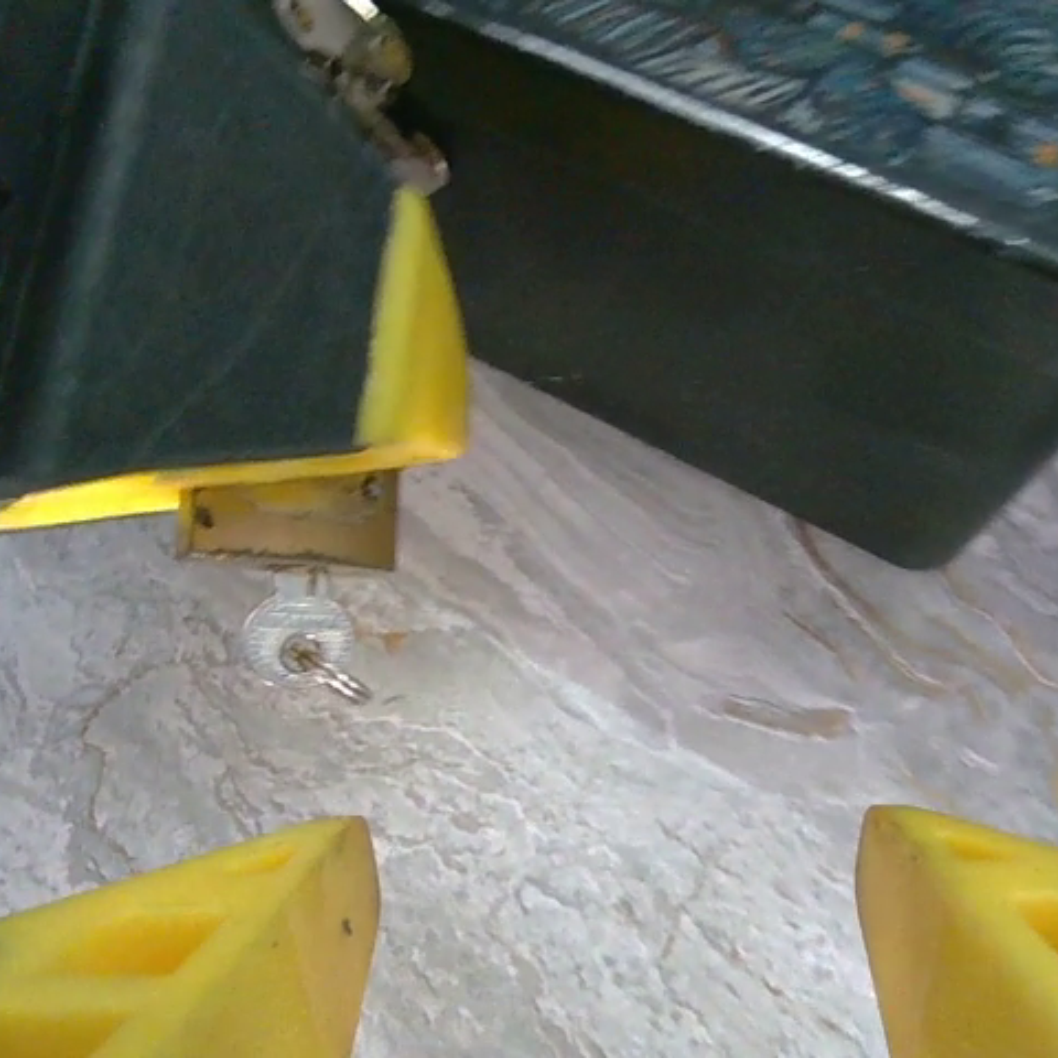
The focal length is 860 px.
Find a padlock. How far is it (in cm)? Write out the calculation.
Position in the image: (287, 519)
Endpoints: (179, 515), (397, 520)
Apparent size = sqrt((397 - 179)^2 + (520 - 515)^2) = 218 px
Actual size ≈ 3.0 cm
Distance from the camera = focal length * actual size / apparent size = 860 * 3.0 / 218 = 11.8 cm
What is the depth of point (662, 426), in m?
0.176
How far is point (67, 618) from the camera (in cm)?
16.8
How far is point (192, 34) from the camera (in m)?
0.089
